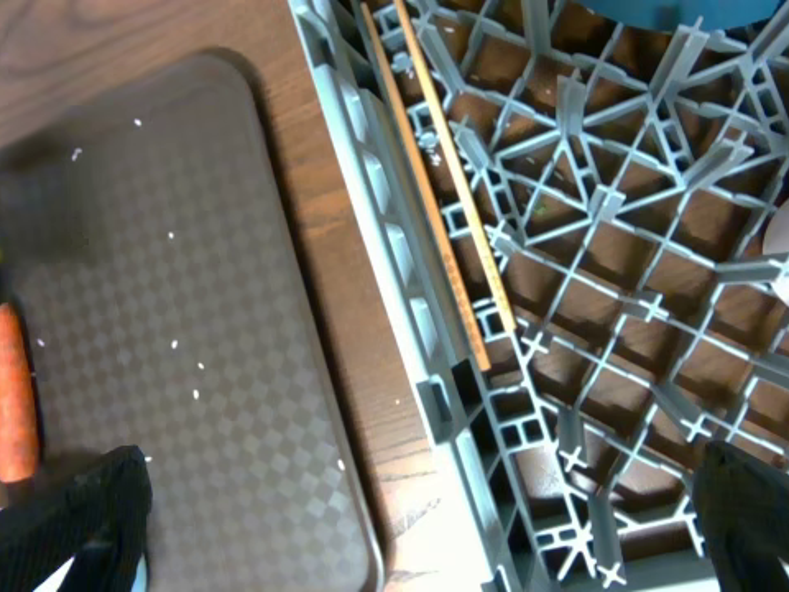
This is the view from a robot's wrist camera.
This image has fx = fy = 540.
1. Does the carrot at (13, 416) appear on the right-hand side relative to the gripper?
No.
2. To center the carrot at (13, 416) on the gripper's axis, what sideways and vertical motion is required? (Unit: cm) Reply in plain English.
The in-plane displacement from the gripper axis to the carrot at (13, 416) amounts to 31.8 centimeters left and 18.4 centimeters down.
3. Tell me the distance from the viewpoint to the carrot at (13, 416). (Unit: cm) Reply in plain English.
Along the camera's viewing axis, the carrot at (13, 416) is 40.7 centimeters out.
